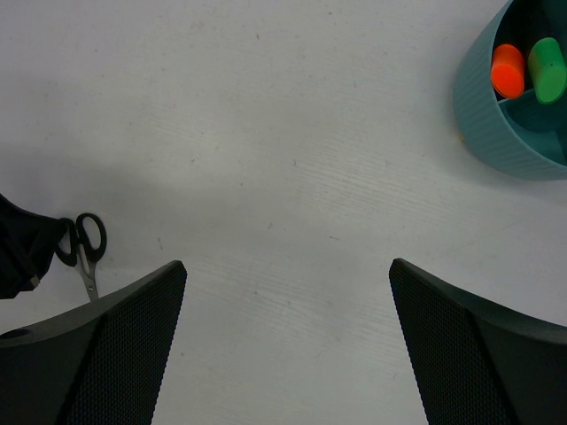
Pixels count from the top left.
Would turning the camera to the left make the green cap at [546, 62] drift toward the edge of the frame?
yes
Would taping a card over the left half of the image leave the green cap at [546, 62] mostly uncovered?
yes
